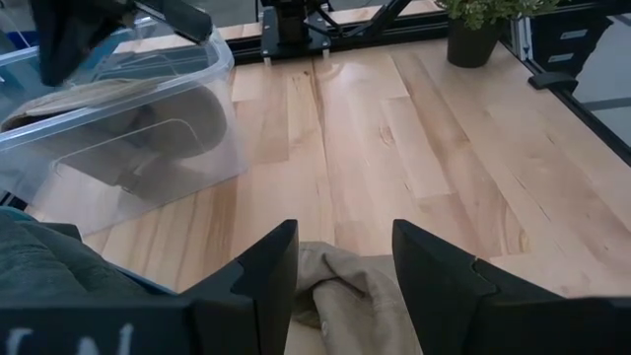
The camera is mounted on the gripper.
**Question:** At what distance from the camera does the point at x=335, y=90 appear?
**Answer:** 51.1 cm

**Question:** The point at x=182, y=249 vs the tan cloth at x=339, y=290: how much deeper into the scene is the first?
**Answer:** 10.9 cm

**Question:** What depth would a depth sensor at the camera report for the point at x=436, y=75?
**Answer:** 51.3 cm

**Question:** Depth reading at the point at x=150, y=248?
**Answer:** 34.3 cm

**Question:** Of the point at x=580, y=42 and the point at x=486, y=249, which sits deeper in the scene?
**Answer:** The point at x=580, y=42

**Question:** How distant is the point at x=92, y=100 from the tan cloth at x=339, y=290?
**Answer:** 26.6 cm

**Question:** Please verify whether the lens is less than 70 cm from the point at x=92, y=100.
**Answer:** Yes

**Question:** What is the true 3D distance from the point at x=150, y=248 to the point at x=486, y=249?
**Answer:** 34.6 cm

